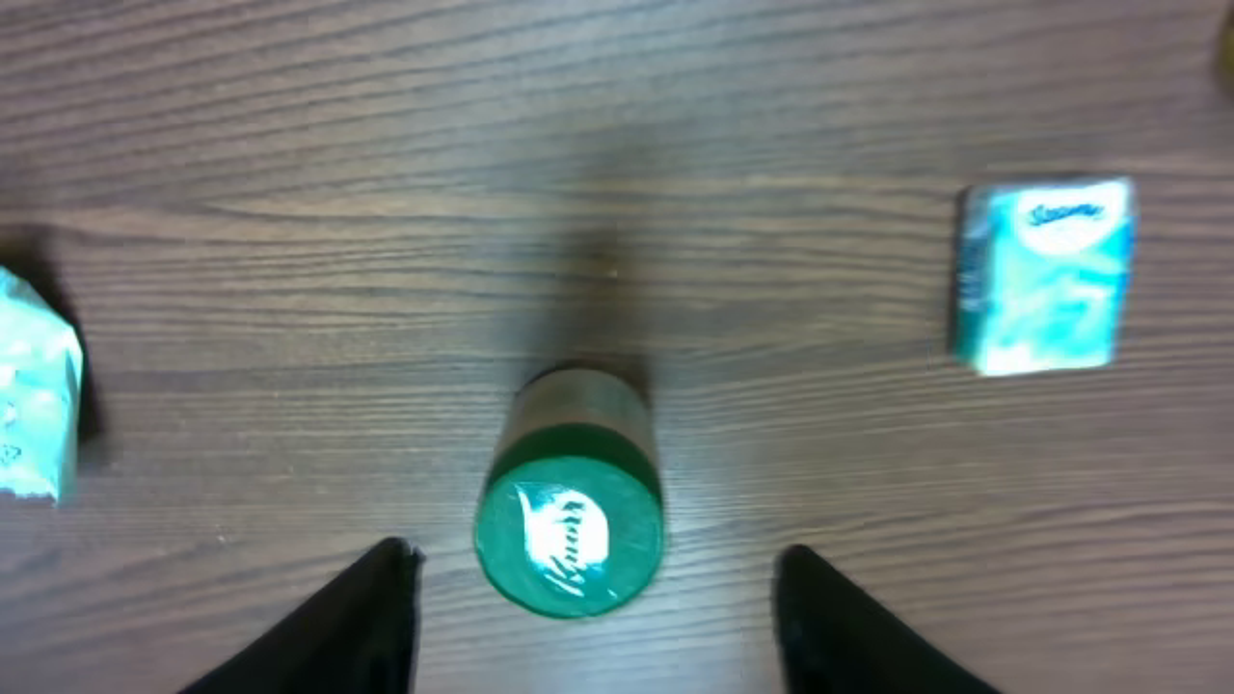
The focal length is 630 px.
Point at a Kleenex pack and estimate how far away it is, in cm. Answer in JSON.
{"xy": [1047, 240], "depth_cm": 23.4}
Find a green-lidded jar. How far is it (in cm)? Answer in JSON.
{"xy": [571, 504], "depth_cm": 19.2}
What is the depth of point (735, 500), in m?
0.300
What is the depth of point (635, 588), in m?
0.198
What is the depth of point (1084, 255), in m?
0.236
